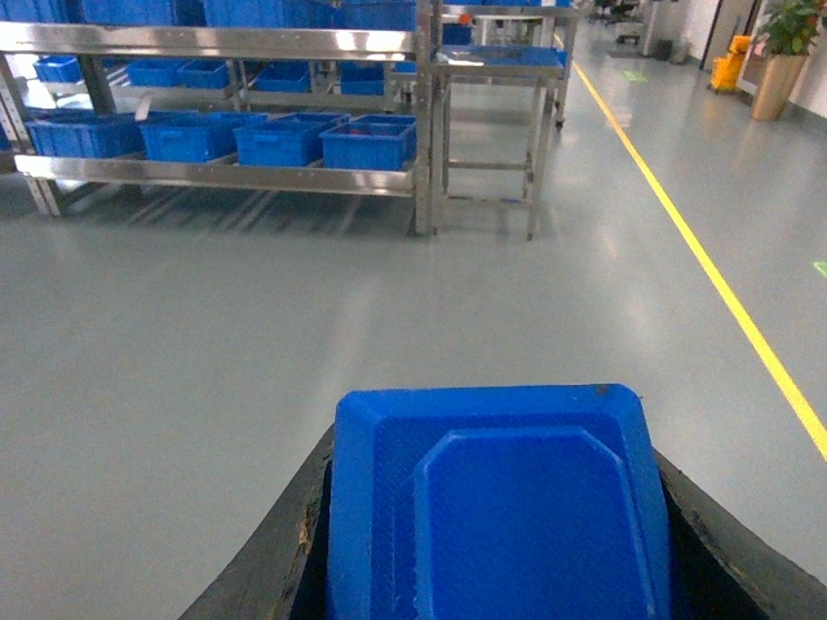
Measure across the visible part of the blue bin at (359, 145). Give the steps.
Actual span ≈ 35.3 cm
Edges: (323, 144), (407, 148)
Span in the image = √((407 - 323)² + (148 - 144)²) = 84 px
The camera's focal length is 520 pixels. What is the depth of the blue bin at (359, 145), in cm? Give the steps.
Depth = focal length · actual span / span in the image = 520 · 35.3 / 84 = 218.5 cm
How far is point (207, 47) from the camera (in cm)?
198.8
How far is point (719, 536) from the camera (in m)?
0.07
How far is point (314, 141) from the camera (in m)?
2.38
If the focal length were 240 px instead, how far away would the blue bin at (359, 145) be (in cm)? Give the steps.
Depth = focal length · actual span / span in the image = 240 · 35.3 / 84 = 100.9 cm
